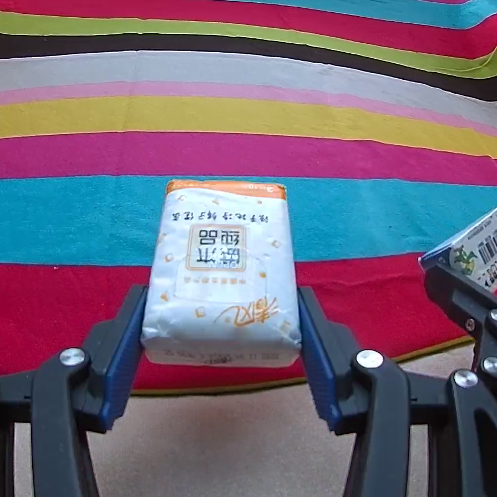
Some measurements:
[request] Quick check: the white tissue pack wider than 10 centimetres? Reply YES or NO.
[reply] NO
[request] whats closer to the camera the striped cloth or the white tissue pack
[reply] The white tissue pack, I think.
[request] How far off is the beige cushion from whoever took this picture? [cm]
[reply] Roughly 11.2 centimetres.
